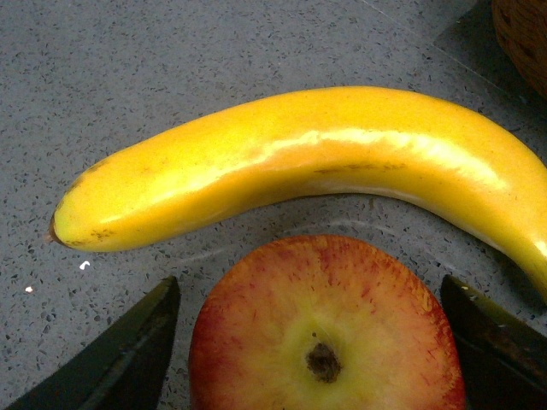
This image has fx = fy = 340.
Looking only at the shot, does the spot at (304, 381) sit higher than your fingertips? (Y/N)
N
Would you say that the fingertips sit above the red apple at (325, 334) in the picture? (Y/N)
Y
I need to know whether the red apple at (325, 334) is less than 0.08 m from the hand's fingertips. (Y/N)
Y
